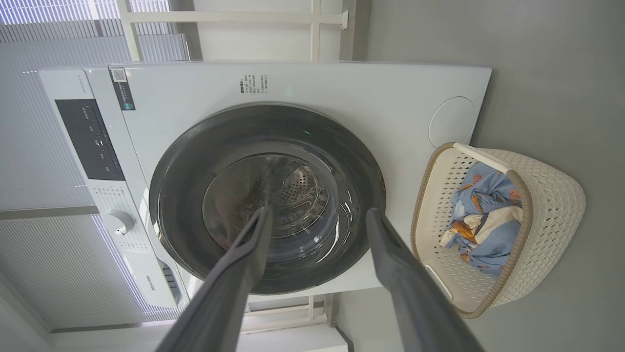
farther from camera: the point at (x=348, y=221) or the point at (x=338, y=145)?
The point at (x=348, y=221).
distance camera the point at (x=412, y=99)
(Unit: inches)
~17.1 inches.
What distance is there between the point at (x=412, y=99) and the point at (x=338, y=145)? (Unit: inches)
~6.3 inches.
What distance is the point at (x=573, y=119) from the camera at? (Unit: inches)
~12.9 inches.
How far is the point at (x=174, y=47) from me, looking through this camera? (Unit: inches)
~37.6 inches.
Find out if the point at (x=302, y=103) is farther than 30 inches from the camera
No.
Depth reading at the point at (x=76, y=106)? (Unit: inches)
~14.6 inches.
